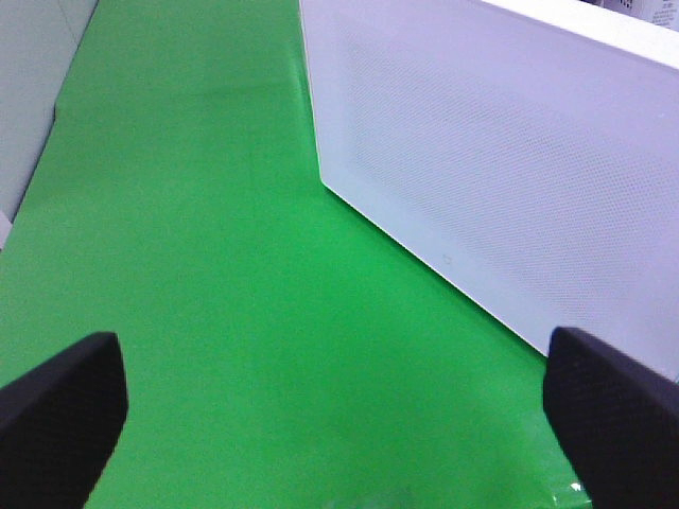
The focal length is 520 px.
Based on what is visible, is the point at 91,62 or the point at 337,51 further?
the point at 91,62

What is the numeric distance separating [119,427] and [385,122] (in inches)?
13.25

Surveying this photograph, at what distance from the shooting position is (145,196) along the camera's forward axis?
1.891 feet

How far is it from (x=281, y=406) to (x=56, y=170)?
419mm

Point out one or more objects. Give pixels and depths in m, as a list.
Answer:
- white dotted panel (509, 159): 0.332 m

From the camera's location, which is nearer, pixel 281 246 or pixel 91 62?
pixel 281 246

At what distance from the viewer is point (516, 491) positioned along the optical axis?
0.34 metres

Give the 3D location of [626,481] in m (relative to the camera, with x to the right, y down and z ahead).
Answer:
(0.051, 0.044, 0.093)

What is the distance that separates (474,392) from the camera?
39.1cm

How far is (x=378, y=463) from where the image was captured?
1.185ft

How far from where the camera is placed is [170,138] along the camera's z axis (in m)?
0.65

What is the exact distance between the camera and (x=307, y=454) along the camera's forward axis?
1.213 ft

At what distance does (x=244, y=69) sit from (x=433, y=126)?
1.502 ft

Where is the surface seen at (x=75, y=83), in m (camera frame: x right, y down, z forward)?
(-0.376, -0.213, 0.760)

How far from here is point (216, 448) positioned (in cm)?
37.8

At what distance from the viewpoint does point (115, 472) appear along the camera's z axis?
0.37 metres

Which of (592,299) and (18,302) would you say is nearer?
(592,299)

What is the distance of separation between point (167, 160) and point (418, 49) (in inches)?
14.72
